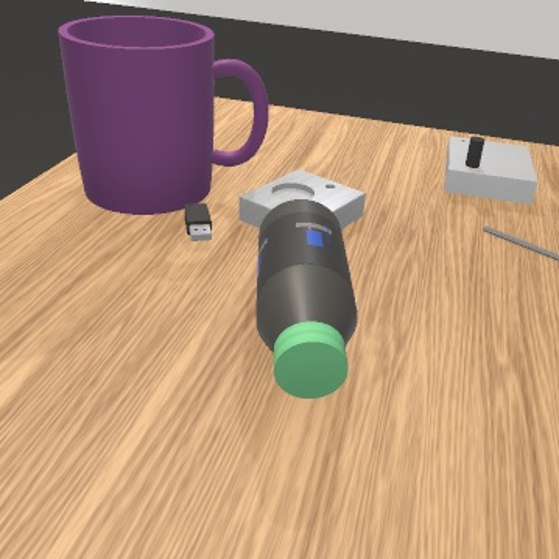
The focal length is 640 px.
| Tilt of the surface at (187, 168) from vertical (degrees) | 3 |
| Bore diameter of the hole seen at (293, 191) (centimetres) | 2.8 |
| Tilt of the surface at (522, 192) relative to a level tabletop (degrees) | 90 |
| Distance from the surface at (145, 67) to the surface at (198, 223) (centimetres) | 9.4 |
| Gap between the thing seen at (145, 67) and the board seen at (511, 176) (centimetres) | 13.6 |
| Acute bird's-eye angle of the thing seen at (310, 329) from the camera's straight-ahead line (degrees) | 2 |
